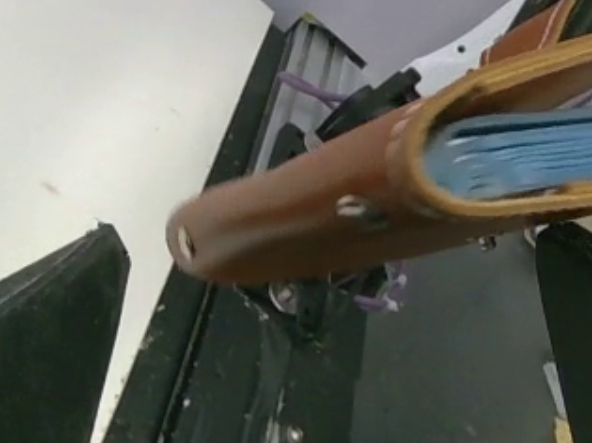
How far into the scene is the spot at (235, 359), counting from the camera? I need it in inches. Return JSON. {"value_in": 18.6}
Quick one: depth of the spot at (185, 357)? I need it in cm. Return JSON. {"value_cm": 44.7}
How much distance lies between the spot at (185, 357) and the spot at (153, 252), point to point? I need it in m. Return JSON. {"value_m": 0.069}
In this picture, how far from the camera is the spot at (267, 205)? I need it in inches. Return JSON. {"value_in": 5.2}
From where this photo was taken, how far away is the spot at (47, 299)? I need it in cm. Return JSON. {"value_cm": 11.5}
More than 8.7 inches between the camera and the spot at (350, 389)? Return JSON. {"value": true}
